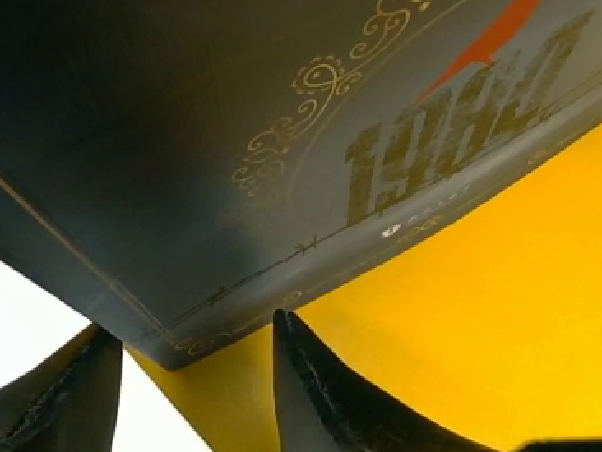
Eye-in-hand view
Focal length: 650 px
Operator: To back away from the yellow board at (x=574, y=311), should the gripper move toward the right or left side of the image?
Robot: left
Operator: Pushed sideways the short way to the frame's border, which border does the dark book at (x=194, y=78) hit, left or right?
Robot: left
